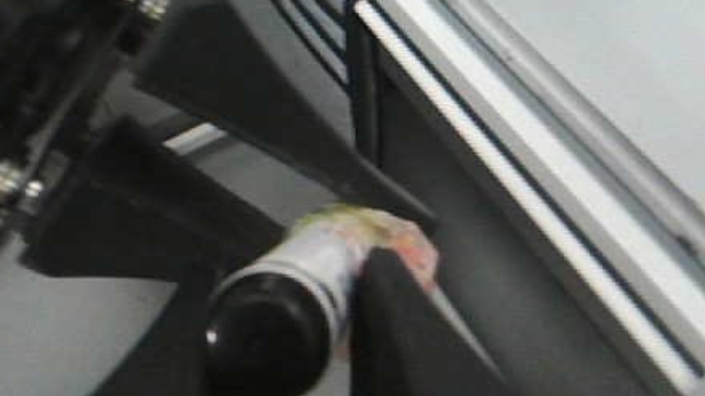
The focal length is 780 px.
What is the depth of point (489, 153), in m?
0.430
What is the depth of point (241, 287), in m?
0.090
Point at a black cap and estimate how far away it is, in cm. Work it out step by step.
Location: (268, 335)
Edge pixels: (207, 338), (329, 338)
Span in pixels = 329 − 207 = 122 px
Physical span ≈ 1.4 cm
Distance = focal length × physical span ÷ span in pixels = 780 × 1.4 ÷ 122 = 9.0 cm
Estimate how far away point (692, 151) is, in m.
0.266
